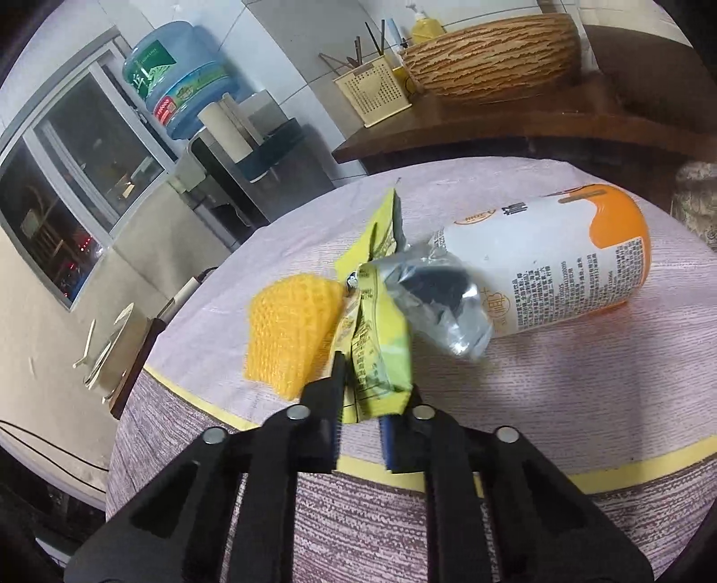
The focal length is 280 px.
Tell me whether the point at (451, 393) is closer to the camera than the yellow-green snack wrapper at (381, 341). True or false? False.
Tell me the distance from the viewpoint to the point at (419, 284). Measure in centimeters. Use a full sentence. The point at (419, 284) has a depth from the camera of 9.9 cm.
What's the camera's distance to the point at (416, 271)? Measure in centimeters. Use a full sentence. The point at (416, 271) lies at roughly 10.2 cm from the camera.
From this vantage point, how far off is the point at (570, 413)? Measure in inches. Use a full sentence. The point at (570, 413) has a depth from the camera of 3.5 in.
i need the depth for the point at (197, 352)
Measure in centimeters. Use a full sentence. Measured from the camera, the point at (197, 352) is 29.3 cm away.
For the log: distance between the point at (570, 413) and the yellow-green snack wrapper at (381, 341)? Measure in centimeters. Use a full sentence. The segment joining the point at (570, 413) and the yellow-green snack wrapper at (381, 341) has a length of 9.7 cm.
